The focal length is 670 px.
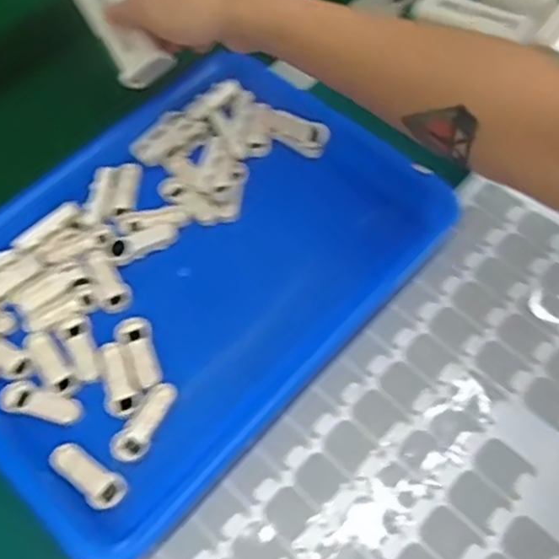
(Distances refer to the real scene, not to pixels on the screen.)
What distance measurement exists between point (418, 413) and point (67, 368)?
0.747 ft

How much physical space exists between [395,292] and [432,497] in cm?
13.6

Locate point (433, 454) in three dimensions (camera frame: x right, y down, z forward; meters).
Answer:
(0.093, 0.105, 0.407)

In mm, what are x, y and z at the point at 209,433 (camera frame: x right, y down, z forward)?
(-43, 95, 425)

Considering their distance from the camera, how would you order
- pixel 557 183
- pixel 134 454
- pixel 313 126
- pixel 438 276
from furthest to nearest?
pixel 313 126, pixel 438 276, pixel 134 454, pixel 557 183

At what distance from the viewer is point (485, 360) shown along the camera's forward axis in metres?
0.435

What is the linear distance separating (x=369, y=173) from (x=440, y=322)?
0.422 feet

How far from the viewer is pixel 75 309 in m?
0.466

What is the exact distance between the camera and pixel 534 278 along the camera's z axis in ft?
1.521

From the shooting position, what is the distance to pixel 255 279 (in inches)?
18.90

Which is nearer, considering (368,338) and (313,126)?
(368,338)

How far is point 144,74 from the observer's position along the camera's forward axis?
19.69 inches

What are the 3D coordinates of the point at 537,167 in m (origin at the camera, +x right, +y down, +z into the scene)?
(0.135, -0.059, 0.345)

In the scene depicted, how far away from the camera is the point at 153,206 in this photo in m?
0.511

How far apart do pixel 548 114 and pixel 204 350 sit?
256mm

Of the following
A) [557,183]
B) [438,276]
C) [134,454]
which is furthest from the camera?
[438,276]

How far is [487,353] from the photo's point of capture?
1.438 ft

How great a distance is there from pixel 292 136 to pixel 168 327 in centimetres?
18.2

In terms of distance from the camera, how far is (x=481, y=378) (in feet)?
1.404

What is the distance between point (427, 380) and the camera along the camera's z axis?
0.430 m

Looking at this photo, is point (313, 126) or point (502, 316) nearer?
point (502, 316)

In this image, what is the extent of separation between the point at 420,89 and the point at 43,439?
310mm

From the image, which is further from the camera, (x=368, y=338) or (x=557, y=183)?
(x=368, y=338)
